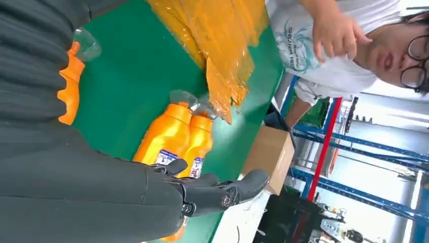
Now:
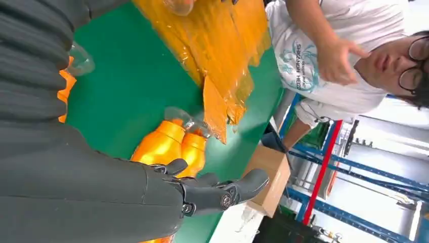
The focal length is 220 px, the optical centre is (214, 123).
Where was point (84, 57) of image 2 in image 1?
[90, 42]
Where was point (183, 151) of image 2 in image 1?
[191, 132]
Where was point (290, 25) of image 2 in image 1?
[287, 1]
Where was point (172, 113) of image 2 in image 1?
[178, 96]
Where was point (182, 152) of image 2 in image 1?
[190, 133]
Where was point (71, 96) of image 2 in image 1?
[81, 81]
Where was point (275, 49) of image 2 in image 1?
[273, 27]
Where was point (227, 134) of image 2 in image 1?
[232, 115]
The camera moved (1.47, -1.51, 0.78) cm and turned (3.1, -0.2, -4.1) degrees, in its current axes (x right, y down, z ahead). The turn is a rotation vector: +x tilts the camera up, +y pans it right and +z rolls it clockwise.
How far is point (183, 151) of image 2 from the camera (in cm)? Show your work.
In image 1: (191, 132)
Lens distortion: small
Corrected for the turn = (191, 132) rotated by (-3.1, 0.2, 4.1) degrees = (191, 142)
Shift in y = 142 - 151 = -9 px, too small to triangulate
Depth ≈ 44.5 cm
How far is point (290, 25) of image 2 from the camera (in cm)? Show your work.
In image 1: (287, 1)
Lens distortion: small
Corrected for the turn = (287, 1) rotated by (-3.1, 0.2, 4.1) degrees = (294, 21)
Shift in x = 294 - 290 = 4 px, too small to triangulate
Depth ≈ 70.6 cm
